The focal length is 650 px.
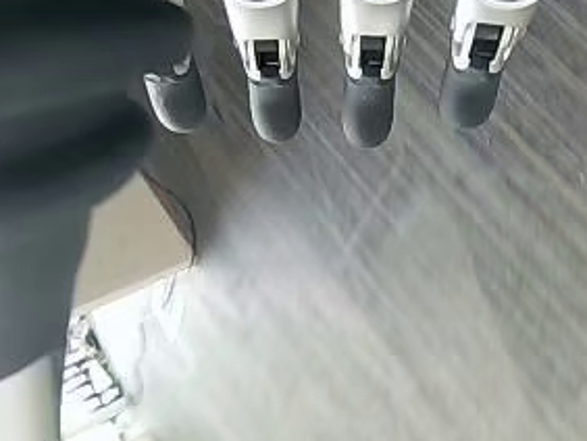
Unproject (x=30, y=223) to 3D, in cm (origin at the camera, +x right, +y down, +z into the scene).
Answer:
(-2.5, 0.0, 6.3)

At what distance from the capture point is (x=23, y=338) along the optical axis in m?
0.069

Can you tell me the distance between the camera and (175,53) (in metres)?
0.076

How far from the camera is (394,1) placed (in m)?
0.169

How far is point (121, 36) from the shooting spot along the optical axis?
0.210ft

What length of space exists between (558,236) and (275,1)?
79.6 cm

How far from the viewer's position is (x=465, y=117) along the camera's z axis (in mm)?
204

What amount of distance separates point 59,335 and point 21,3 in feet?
0.123

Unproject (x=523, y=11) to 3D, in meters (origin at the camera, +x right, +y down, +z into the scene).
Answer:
(0.058, -0.053, 0.164)

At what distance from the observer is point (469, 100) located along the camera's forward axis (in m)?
0.196

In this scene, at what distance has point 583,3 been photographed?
0.733 metres

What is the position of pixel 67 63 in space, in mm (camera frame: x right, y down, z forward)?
(-21, -14, 60)

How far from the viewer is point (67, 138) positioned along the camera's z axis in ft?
0.210

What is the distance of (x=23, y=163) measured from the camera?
0.201 feet
